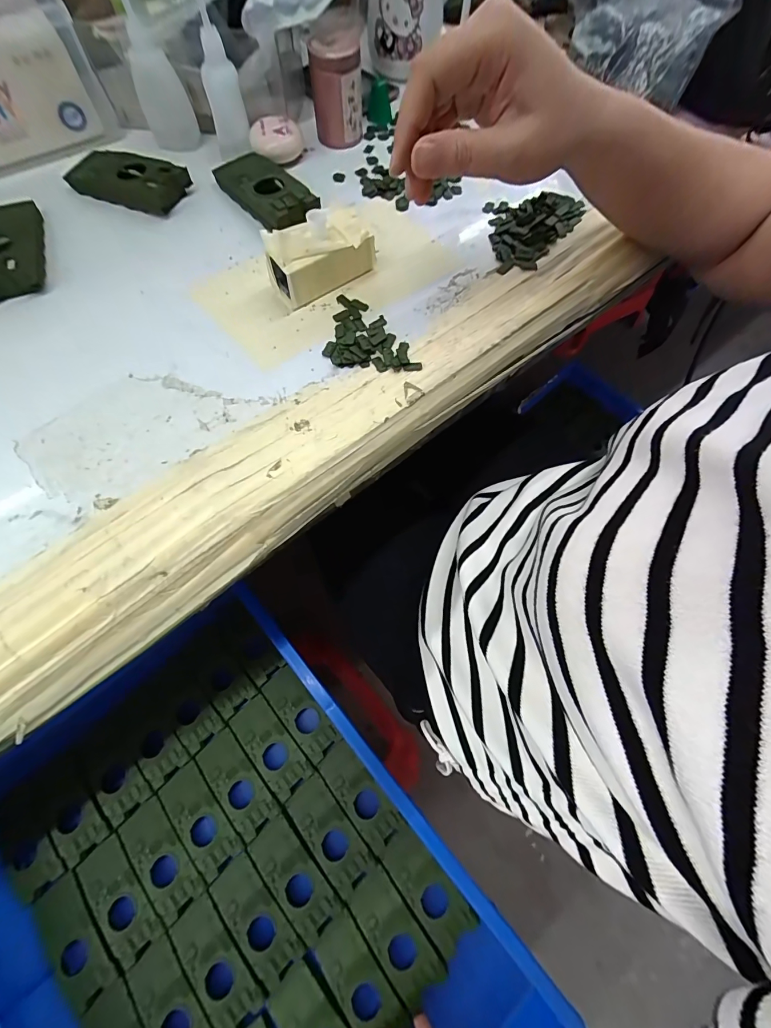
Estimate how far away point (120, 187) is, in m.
0.343
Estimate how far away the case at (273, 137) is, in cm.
37.4
